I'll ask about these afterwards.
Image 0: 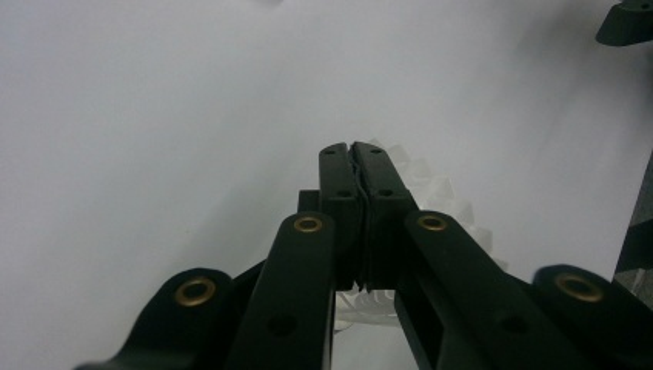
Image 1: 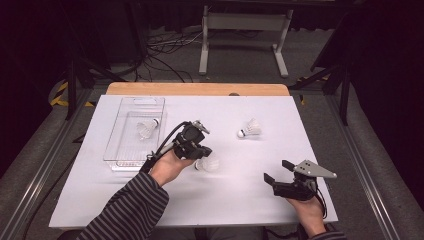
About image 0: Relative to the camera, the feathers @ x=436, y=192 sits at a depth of 0.20 meters.
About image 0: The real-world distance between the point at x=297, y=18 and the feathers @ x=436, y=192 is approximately 0.15 meters.
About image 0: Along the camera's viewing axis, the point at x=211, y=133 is 0.20 meters out.
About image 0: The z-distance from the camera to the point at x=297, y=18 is 0.23 meters.
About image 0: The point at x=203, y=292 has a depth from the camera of 0.06 meters.
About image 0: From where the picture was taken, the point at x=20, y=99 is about 0.19 meters away.
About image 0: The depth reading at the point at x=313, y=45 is 0.23 meters.
